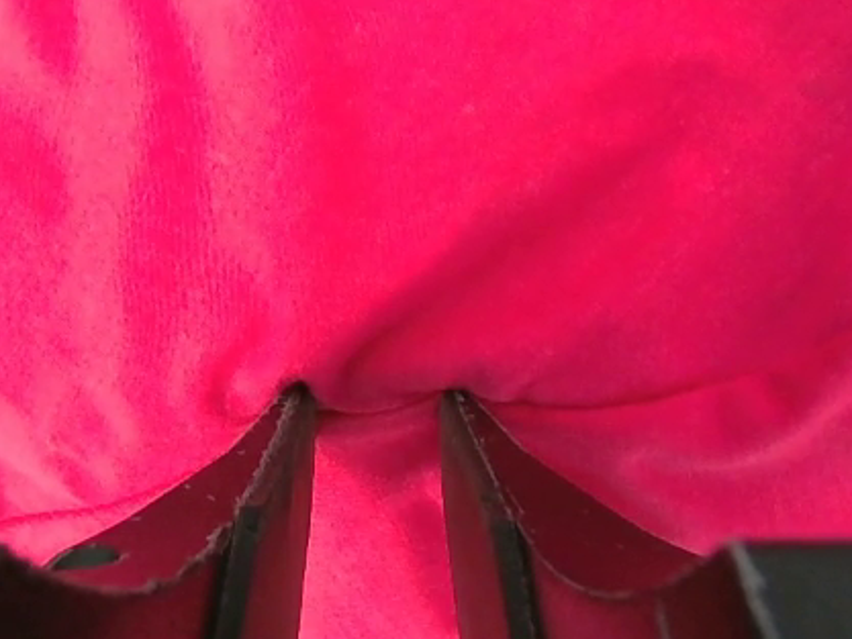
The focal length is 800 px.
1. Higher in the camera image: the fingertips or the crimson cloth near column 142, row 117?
the crimson cloth near column 142, row 117
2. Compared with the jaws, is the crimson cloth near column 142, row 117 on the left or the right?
left
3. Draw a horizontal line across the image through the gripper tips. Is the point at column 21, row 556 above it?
no
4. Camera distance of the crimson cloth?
about 13.3 cm
